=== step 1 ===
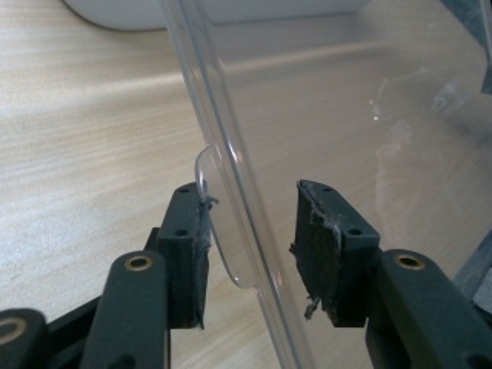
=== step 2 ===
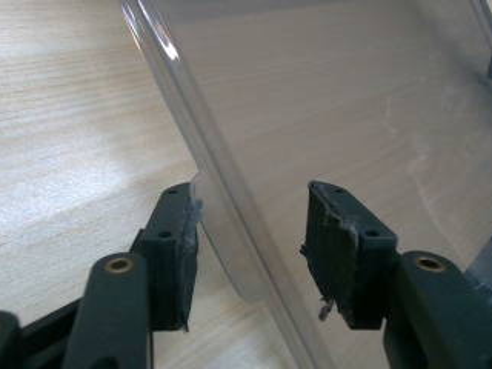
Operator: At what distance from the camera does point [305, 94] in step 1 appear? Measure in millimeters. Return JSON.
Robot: {"answer_mm": 201}
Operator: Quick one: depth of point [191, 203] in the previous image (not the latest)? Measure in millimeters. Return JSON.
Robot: {"answer_mm": 92}
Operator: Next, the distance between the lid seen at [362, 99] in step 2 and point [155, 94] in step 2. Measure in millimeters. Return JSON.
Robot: {"answer_mm": 131}
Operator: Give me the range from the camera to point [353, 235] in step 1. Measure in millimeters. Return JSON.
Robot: {"answer_mm": 72}
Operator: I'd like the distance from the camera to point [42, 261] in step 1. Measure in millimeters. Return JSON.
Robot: {"answer_mm": 108}
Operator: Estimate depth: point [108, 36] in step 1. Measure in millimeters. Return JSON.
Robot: {"answer_mm": 167}
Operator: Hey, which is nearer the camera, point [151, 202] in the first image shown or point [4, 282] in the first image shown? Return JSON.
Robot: {"answer": "point [4, 282] in the first image shown"}
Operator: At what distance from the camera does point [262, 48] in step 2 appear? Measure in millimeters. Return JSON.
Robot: {"answer_mm": 176}
